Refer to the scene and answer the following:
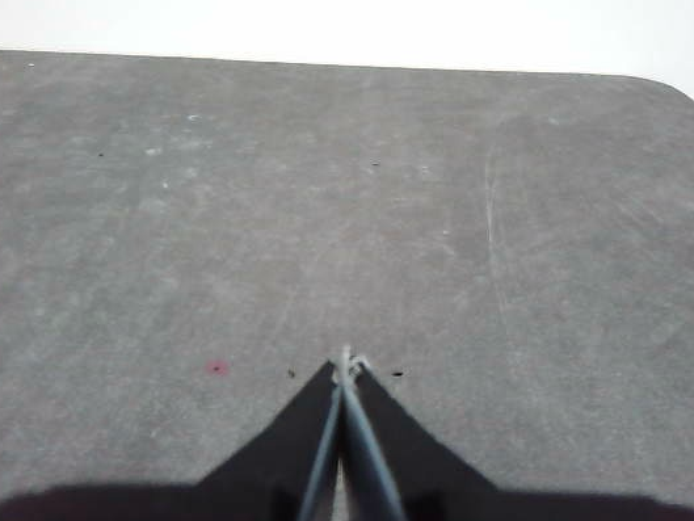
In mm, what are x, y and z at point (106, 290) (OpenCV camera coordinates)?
(-138, 17, 341)

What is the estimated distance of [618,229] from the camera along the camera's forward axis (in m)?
0.430

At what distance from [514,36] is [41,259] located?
574mm

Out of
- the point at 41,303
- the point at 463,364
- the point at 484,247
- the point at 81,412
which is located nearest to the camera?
the point at 81,412

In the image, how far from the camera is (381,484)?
0.086 m

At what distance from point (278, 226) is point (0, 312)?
0.173 metres

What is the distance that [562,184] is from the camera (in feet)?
1.592

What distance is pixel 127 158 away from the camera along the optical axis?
0.481 meters

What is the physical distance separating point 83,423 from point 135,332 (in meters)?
0.061

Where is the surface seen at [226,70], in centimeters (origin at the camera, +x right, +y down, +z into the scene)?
(-14.1, -22.2, 69.1)

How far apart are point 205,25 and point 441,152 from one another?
1.128ft

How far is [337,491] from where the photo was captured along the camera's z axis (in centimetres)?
24.1

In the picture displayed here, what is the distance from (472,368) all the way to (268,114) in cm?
36.7

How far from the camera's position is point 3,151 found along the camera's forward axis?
47.9 centimetres

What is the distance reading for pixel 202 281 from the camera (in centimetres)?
35.3

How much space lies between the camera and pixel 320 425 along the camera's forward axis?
0.319 ft

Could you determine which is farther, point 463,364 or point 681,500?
point 463,364

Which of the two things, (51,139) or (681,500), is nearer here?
(681,500)

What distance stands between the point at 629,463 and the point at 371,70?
1.874 ft

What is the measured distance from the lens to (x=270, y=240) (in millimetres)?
394

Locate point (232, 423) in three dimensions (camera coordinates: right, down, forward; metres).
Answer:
(-0.052, 0.074, 0.268)

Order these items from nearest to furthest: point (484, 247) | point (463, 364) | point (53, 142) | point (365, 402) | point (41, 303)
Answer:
1. point (365, 402)
2. point (463, 364)
3. point (41, 303)
4. point (484, 247)
5. point (53, 142)

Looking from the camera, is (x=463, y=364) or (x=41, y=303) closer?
(x=463, y=364)
